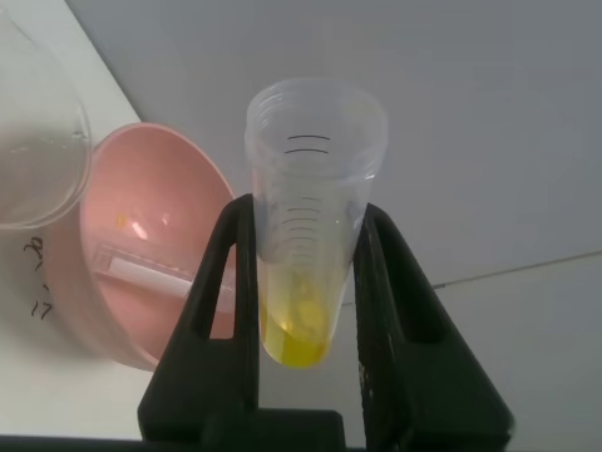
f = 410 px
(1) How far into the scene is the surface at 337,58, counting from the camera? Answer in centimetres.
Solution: roughly 29.6 cm
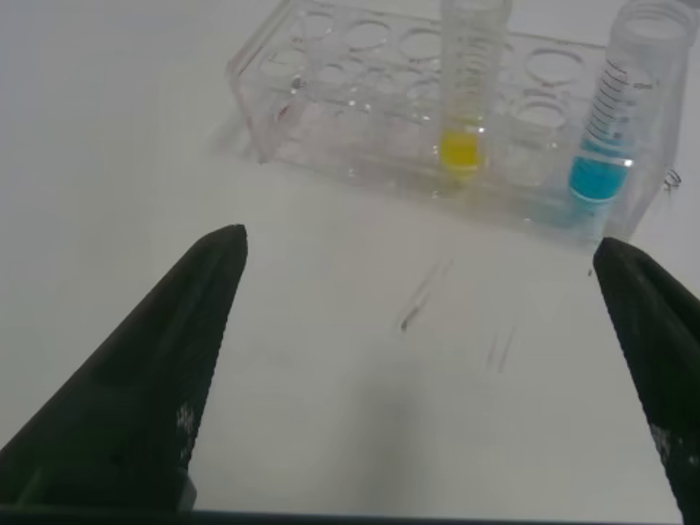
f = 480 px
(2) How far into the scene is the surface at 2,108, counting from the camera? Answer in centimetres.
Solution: roughly 40.5 cm
